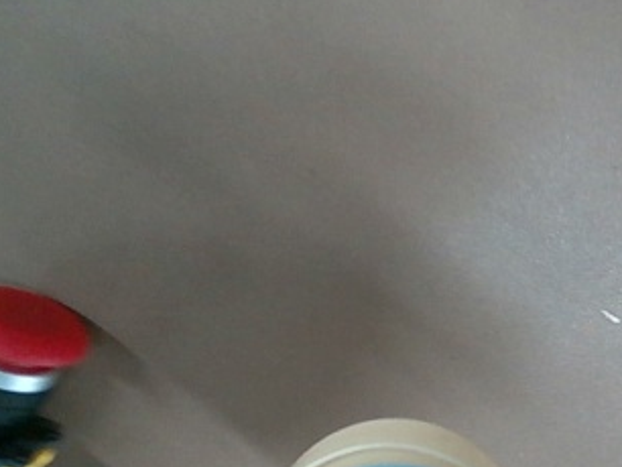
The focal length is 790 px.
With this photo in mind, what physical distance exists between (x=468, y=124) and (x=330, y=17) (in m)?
0.052

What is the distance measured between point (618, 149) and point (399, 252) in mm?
75

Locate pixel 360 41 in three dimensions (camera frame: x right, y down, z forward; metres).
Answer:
(0.016, -0.057, 0.241)

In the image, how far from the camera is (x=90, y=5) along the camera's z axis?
25.3 cm

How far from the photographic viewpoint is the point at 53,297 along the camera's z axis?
0.263 m

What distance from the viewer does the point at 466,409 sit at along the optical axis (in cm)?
24.4

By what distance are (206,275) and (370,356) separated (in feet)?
0.188

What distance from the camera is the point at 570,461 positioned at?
241 mm

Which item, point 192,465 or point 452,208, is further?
point 192,465

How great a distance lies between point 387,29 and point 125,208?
0.097 meters

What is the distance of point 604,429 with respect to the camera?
0.238 meters

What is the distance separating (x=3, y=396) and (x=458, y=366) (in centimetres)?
13.3

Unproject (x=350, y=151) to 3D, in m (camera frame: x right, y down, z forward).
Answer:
(0.013, -0.025, 0.244)

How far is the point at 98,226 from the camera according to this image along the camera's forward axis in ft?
0.847

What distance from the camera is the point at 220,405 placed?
258 millimetres

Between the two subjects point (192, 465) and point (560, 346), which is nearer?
point (560, 346)

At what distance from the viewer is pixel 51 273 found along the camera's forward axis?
0.262m

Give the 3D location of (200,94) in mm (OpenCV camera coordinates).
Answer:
(-32, -42, 250)

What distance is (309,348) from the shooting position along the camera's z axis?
251 millimetres

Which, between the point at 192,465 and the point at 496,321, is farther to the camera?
the point at 192,465

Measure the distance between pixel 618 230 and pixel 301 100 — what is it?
10.5 centimetres
